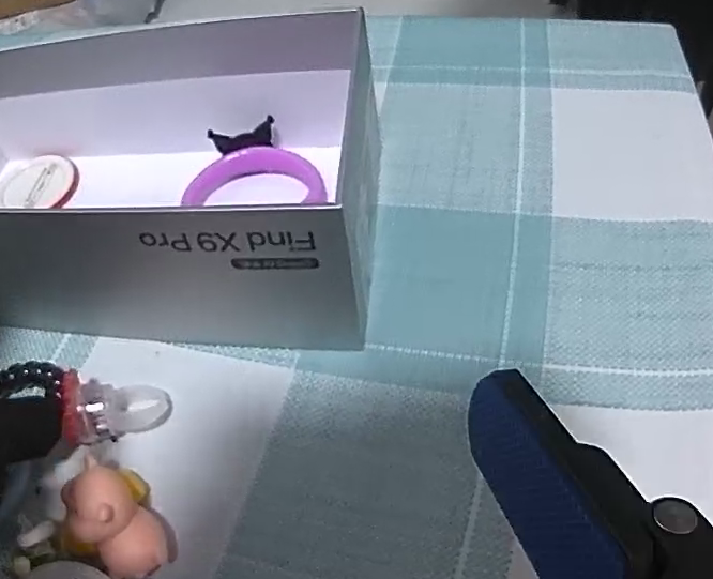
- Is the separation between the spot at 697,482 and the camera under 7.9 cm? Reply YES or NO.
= NO
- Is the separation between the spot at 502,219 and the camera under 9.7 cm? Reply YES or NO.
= NO
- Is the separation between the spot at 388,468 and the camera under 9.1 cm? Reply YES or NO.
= NO
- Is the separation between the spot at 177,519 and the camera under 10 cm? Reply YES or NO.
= NO
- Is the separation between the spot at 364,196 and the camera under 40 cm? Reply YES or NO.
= YES
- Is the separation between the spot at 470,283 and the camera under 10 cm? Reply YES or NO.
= NO
